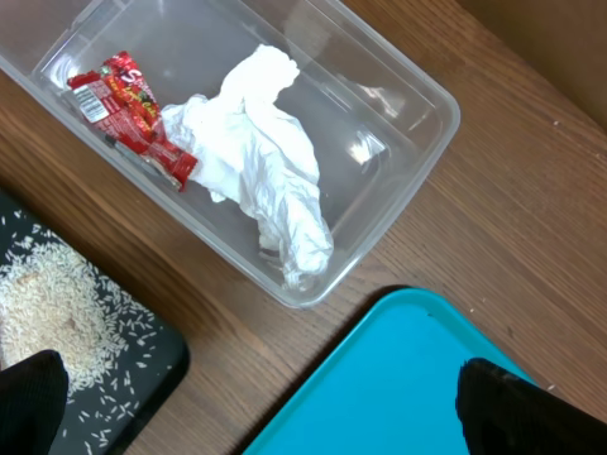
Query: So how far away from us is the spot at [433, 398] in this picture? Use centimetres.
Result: approx. 38.2 cm
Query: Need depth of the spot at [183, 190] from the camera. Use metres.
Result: approx. 0.328 m
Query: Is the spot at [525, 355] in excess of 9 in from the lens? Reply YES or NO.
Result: YES
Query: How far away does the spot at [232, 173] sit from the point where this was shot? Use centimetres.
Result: approx. 33.8 cm
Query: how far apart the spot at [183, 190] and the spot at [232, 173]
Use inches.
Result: approx. 1.6 in
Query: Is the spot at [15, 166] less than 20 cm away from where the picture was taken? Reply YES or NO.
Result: NO
